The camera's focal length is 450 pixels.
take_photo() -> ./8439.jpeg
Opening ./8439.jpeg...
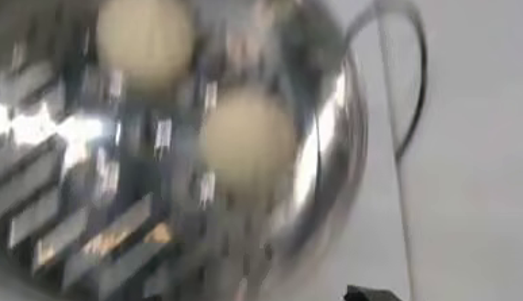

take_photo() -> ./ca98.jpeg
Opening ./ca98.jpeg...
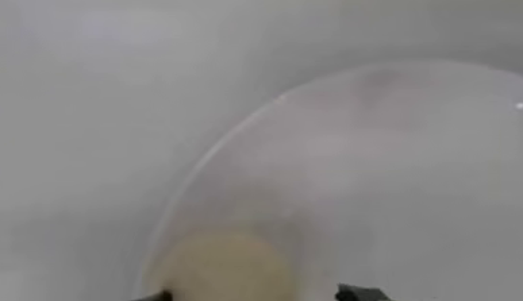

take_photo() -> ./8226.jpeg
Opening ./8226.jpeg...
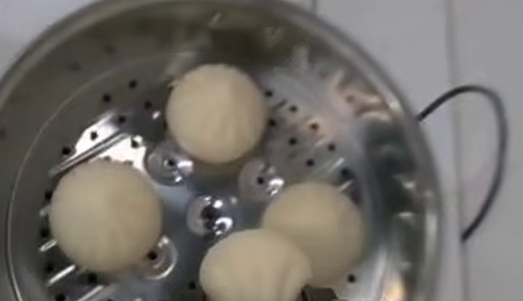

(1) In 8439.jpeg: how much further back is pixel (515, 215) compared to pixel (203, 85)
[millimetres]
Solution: 264
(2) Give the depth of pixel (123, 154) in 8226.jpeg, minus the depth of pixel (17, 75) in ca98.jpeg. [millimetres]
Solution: 65
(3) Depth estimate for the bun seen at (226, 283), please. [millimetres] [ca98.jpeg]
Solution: 236
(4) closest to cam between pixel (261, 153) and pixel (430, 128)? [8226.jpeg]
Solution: pixel (261, 153)
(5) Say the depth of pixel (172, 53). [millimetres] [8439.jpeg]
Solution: 336
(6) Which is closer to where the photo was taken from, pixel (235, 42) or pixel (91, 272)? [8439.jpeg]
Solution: pixel (91, 272)
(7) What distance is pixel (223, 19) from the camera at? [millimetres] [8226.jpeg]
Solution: 339
